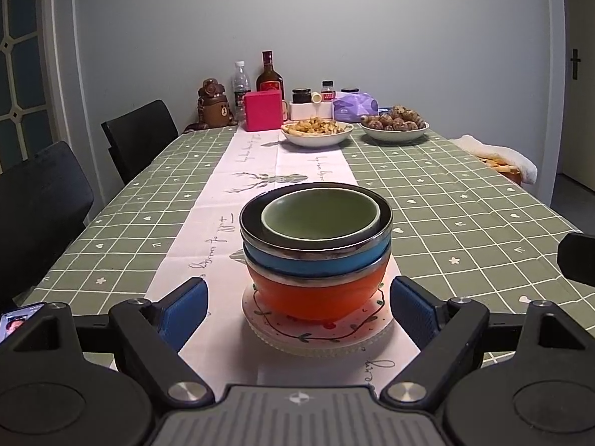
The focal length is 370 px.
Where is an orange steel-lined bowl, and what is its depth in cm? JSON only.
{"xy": [309, 301], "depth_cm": 28.3}
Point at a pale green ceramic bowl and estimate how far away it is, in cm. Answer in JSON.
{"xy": [314, 217], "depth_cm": 33.1}
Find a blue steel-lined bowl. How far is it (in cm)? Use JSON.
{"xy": [342, 265], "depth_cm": 26.7}
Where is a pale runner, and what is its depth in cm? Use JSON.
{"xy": [225, 351], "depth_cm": 31.6}
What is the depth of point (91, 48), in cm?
124.6
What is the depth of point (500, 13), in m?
1.278
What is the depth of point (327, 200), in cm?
34.1
